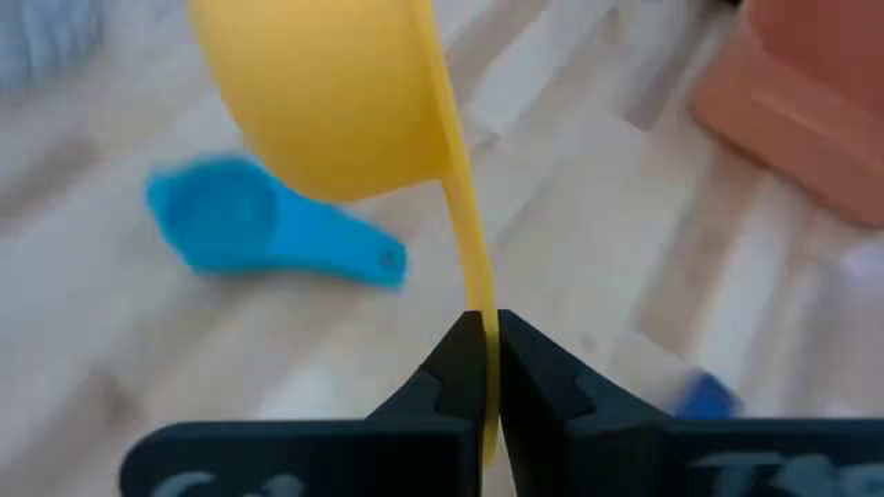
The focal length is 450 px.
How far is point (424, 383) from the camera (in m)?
0.069
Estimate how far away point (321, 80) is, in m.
0.086
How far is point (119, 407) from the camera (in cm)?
21.7
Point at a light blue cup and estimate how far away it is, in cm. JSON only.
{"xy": [241, 225], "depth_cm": 25.5}
